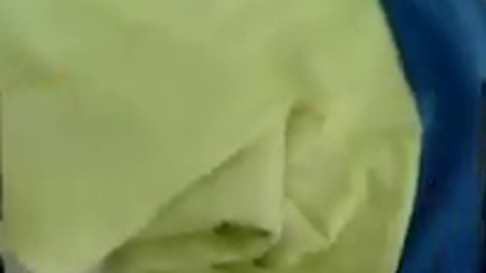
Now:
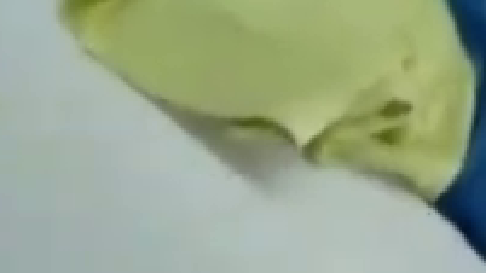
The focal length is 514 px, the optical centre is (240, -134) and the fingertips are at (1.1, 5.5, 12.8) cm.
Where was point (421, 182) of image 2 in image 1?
out of view
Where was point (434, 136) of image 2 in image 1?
[342, 249]
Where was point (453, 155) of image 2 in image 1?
out of view
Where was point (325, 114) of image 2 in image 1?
[137, 218]
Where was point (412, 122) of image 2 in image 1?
[295, 235]
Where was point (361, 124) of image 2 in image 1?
[192, 252]
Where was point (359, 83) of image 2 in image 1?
[208, 157]
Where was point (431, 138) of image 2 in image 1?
[337, 255]
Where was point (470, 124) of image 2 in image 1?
[409, 214]
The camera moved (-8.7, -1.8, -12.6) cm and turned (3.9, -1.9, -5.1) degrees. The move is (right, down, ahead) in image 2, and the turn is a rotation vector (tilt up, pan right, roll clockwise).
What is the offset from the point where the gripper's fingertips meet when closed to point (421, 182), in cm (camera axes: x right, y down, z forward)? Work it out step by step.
Match in image 1: out of view, so can't triangulate
Depth ≈ 22.4 cm
Right of the camera ≈ 9.7 cm
Down from the camera ≈ 16.9 cm
From the fingertips = (right, down, depth) − fingertips = (9.7, 16.9, 22.4) − (1.1, 5.5, 12.8) = (8.6, 11.4, 9.6) cm
Between the fingers? no
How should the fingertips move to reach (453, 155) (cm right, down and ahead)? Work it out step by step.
Match in image 1: out of view, so can't triangulate
Depth ≈ 23.7 cm
Right of the camera ≈ 11.9 cm
Down from the camera ≈ 16.2 cm
From the fingertips = (right, down, depth) − fingertips = (11.9, 16.2, 23.7) − (1.1, 5.5, 12.8) = (10.8, 10.7, 10.9) cm
Between the fingers? no
